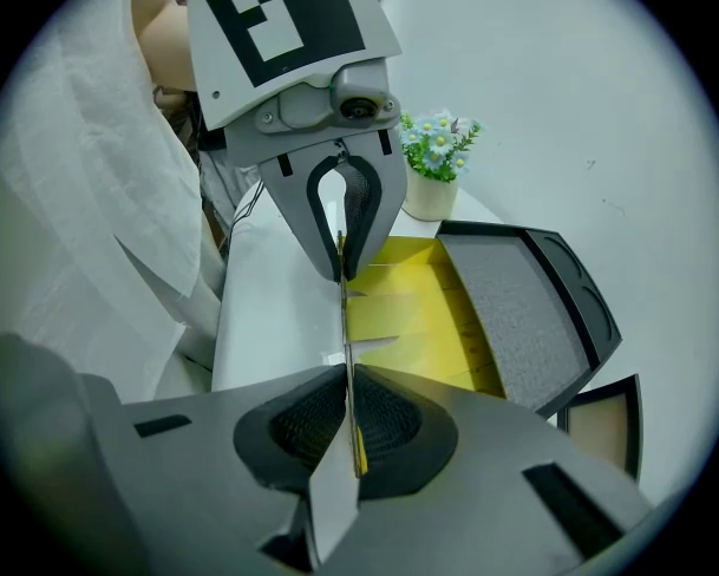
greater camera distance (the spot at [448, 373], the spot at [249, 152]) = The spot at [448, 373].
the spot at [416, 407] distance from lens = 6 centimeters.
estimated 3D distance, the spot at [351, 302] to the spot at [479, 307] = 13 centimeters.
